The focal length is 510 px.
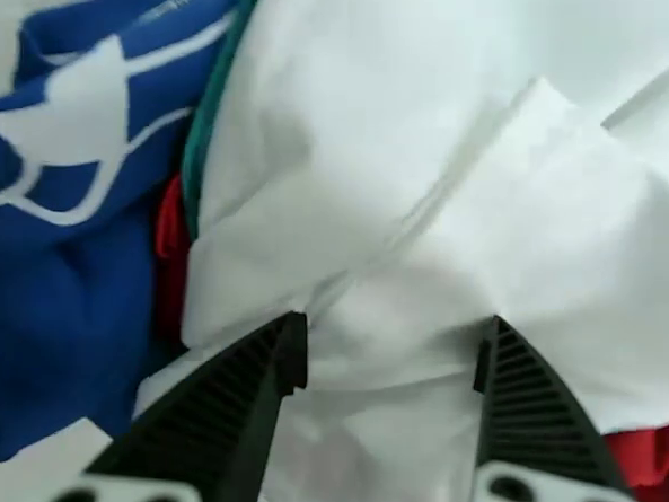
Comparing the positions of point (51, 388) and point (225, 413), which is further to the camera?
point (51, 388)

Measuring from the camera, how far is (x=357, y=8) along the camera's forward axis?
5.12 inches

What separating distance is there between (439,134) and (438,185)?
0.55 inches

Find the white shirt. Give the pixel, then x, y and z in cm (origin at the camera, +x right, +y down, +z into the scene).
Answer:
(452, 185), at (3.2, -1.8, 13.8)

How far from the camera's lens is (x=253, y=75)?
0.431 ft

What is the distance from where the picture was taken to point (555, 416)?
9.9cm

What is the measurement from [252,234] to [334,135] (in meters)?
0.035

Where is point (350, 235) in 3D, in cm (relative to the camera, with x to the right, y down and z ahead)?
(0.4, -0.4, 13.8)

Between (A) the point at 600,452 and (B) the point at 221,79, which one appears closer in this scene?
(A) the point at 600,452

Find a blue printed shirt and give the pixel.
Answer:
(70, 207)

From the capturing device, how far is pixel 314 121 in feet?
0.438

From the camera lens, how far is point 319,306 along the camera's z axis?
0.473 feet

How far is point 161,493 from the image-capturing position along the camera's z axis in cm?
7.9

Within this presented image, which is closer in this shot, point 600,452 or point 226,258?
point 600,452

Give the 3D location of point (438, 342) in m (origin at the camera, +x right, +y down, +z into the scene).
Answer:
(0.030, 0.026, 0.147)

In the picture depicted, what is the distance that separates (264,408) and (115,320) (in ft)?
0.215

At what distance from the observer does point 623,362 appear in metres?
0.144

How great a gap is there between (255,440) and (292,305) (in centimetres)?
4.8

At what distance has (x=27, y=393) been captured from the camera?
0.150m
